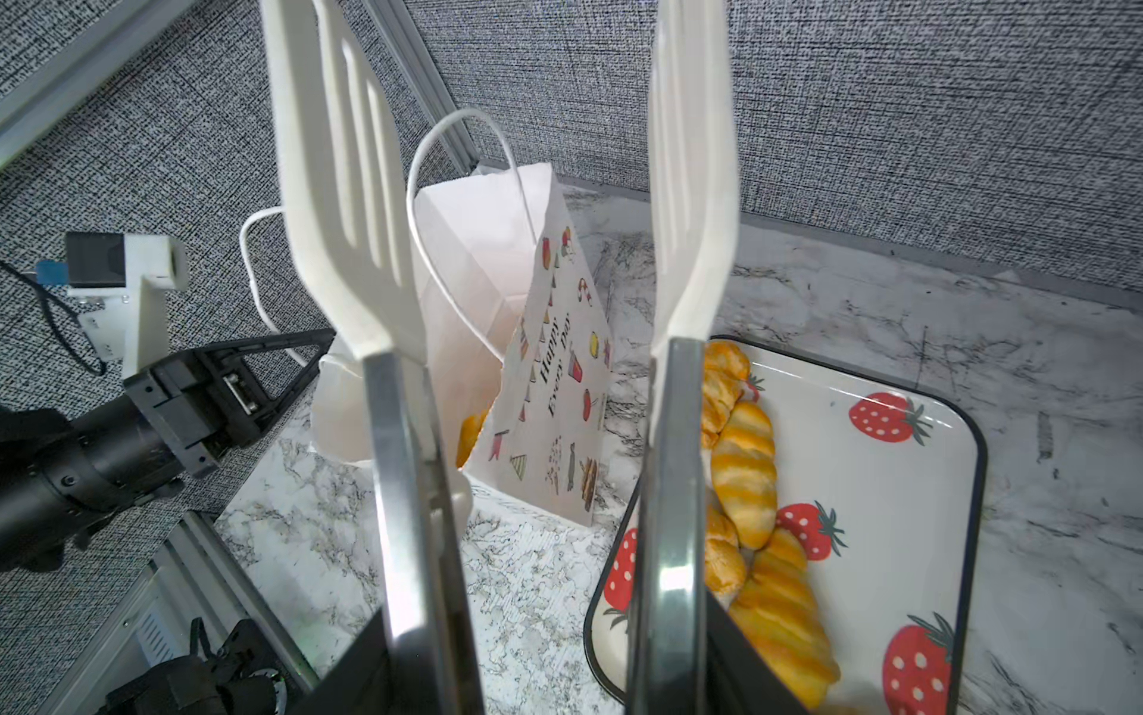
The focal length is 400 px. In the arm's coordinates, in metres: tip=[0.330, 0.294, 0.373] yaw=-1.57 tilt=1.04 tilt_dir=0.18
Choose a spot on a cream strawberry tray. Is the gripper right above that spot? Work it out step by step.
Cream strawberry tray: pixel (878, 460)
Spot straight below the gripper: (654, 595)
Offset right in the picture ≈ 0.226 m
Offset up in the picture ≈ 0.102 m
Picture right, in the arm's axes = (cos(yaw), sin(yaw)) = (cos(-1.57), sin(-1.57)) = (0.001, -1.000)
Picture up, in the arm's axes = (-sin(yaw), cos(yaw)) = (1.000, 0.001)
Move = offset right × picture right + offset up × picture up = 0.226 × (0.001, -1.000) + 0.102 × (1.000, 0.001) = (0.102, -0.226) m
Target = tip + move = (0.330, 0.294) + (0.102, -0.226) = (0.432, 0.068) m
Length of the move = √(0.102² + (-0.226)²) = 0.248 m
Lined up (within 0.02 m)? 0.248 ≥ 0.02, so no
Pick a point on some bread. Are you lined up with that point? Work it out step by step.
Bread: pixel (744, 475)
Spot straight below the gripper: (654, 595)
Offset right in the picture ≈ 0.099 m
Offset up in the picture ≈ 0.090 m
Picture right, in the arm's axes = (cos(yaw), sin(yaw)) = (cos(-1.57), sin(-1.57)) = (0.001, -1.000)
Picture up, in the arm's axes = (-sin(yaw), cos(yaw)) = (1.000, 0.001)
Move = offset right × picture right + offset up × picture up = 0.099 × (0.001, -1.000) + 0.090 × (1.000, 0.001) = (0.090, -0.099) m
Target = tip + move = (0.330, 0.294) + (0.090, -0.099) = (0.420, 0.195) m
Length of the move = √(0.090² + (-0.099)²) = 0.134 m
Lined up (within 0.02 m)? 0.134 ≥ 0.02, so no
